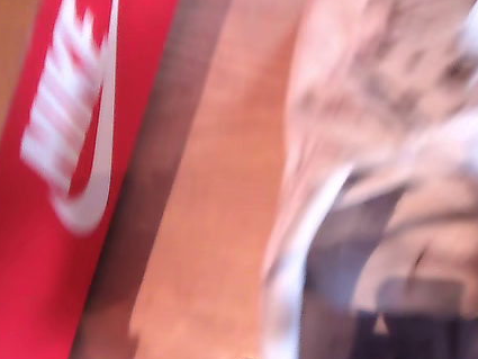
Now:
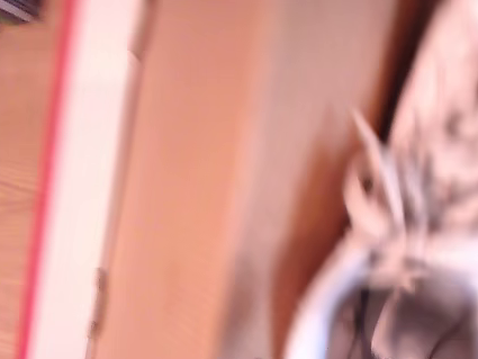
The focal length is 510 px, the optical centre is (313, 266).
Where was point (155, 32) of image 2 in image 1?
out of view
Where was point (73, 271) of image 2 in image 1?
out of view
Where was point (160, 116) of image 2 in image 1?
out of view
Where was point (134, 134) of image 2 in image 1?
out of view
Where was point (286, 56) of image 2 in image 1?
out of view
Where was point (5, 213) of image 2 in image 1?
out of view
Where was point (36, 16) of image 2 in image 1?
out of view
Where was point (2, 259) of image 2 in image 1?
out of view
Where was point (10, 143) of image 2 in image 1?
out of view
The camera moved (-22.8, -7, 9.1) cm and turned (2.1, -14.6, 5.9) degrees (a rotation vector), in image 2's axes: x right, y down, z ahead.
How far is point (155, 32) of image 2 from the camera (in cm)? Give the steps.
Same point in image 1: out of view, so can't triangulate
Estimated depth ≈ 30.8 cm
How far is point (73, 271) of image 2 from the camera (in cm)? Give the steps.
Same point in image 1: out of view, so can't triangulate
Estimated depth ≈ 33.2 cm
